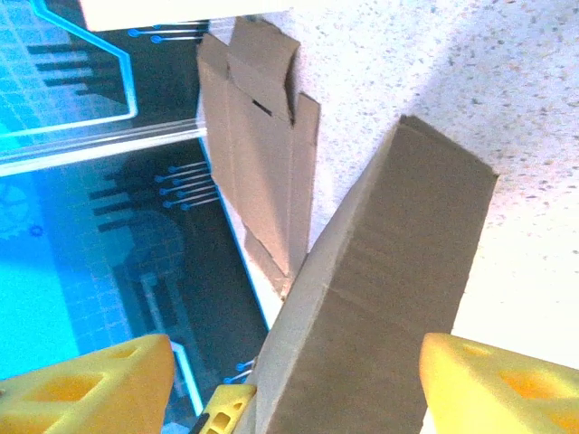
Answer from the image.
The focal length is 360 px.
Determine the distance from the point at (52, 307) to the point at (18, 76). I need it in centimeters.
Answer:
Between the point at (52, 307) and the point at (18, 76), the distance is 47.6 cm.
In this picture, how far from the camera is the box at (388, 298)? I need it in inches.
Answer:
The box at (388, 298) appears at a camera distance of 5.3 in.
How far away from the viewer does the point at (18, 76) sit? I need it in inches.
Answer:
The point at (18, 76) sits 24.8 in from the camera.
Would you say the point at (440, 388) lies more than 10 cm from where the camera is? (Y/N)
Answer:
N
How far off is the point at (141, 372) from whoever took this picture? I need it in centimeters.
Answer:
Measured from the camera, the point at (141, 372) is 7.7 cm away.
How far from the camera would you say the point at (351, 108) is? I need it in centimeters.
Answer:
In this image, the depth of the point at (351, 108) is roughly 33.7 cm.
